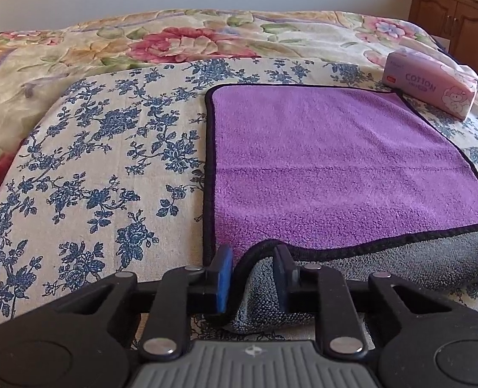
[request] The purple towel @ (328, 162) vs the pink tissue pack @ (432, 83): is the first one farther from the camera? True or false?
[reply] false
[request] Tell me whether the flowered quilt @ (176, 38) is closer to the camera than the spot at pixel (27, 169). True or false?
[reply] false
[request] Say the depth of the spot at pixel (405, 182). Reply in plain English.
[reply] From the viewpoint of this photo, the spot at pixel (405, 182) is 26.1 cm away.
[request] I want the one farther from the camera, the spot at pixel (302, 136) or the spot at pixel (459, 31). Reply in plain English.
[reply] When the spot at pixel (302, 136) and the spot at pixel (459, 31) are compared by camera distance, the farther is the spot at pixel (459, 31).
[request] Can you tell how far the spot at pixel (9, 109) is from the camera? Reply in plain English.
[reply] The spot at pixel (9, 109) is at a depth of 38.4 cm.
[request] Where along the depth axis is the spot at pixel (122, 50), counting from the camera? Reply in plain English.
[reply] The scene depth at the spot at pixel (122, 50) is 58.7 cm.
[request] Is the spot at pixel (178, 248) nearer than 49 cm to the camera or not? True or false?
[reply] true
